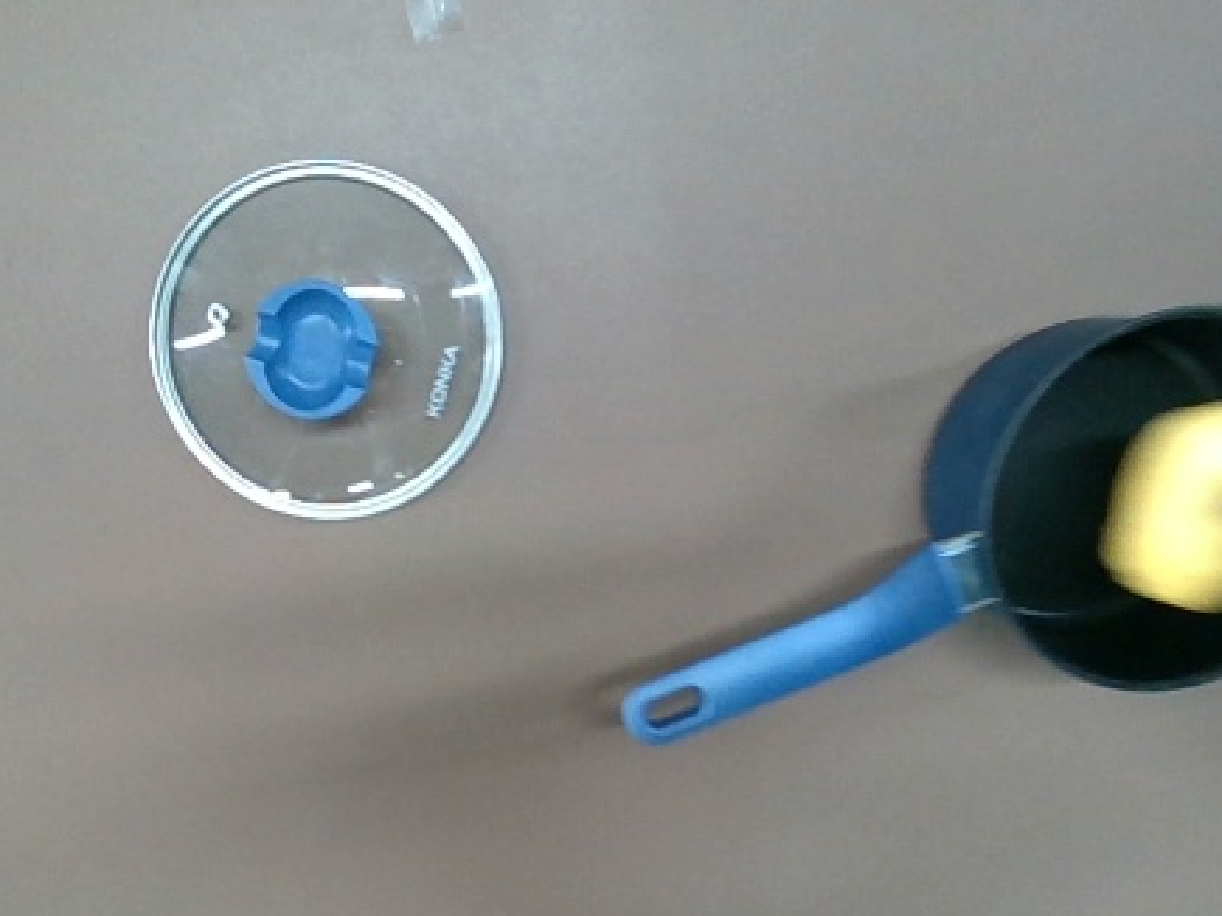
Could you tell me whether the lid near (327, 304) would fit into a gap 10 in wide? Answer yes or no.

yes

